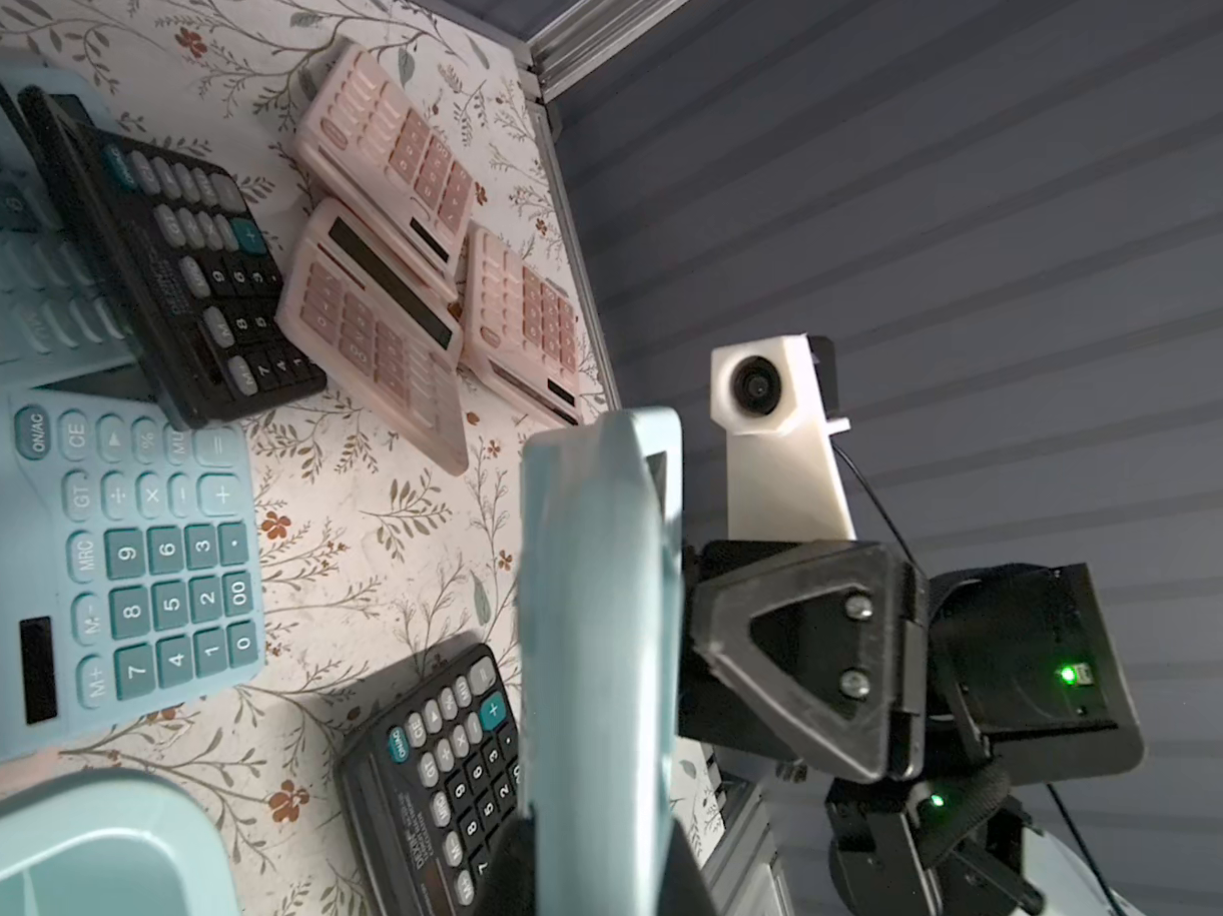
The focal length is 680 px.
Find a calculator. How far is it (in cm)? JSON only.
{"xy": [64, 552], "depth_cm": 24.5}
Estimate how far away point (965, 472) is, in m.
0.541
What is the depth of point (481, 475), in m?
0.470
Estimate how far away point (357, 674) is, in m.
0.366
